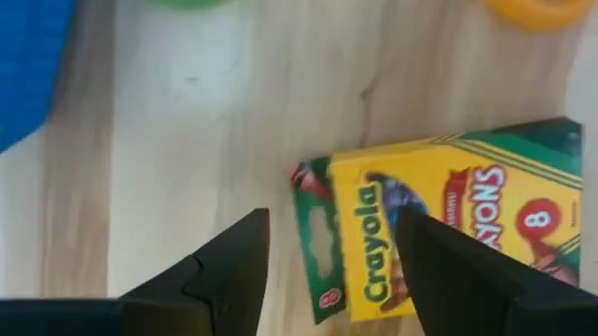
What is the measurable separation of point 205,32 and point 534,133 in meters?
0.132

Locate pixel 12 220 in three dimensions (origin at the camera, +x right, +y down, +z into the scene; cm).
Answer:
(-12.0, 2.2, 15.5)

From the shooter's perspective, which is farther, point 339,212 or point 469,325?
point 339,212

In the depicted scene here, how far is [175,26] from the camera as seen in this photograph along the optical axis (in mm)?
137

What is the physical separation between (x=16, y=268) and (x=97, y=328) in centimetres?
16.4

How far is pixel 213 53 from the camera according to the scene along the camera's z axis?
0.457 feet

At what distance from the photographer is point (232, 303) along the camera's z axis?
0.225ft

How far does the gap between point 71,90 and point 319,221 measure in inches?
4.33

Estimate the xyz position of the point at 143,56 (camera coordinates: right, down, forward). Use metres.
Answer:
(-0.059, -0.042, 0.139)

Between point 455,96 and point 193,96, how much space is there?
10.3 centimetres

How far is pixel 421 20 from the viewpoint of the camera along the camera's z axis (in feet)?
0.450

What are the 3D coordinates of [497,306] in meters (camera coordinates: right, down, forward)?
(0.033, 0.023, 0.061)

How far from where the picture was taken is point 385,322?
170mm

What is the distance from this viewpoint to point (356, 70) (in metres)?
0.142

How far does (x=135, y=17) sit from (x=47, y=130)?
0.057 m

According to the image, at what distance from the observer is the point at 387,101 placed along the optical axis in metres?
0.145

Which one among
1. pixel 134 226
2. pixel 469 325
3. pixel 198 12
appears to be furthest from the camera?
pixel 134 226

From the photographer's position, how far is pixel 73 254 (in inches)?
6.26

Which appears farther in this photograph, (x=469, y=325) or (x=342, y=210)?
(x=342, y=210)

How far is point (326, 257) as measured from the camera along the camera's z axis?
0.158m

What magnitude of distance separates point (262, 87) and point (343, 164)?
0.043 metres

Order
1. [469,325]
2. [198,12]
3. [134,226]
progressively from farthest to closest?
1. [134,226]
2. [198,12]
3. [469,325]
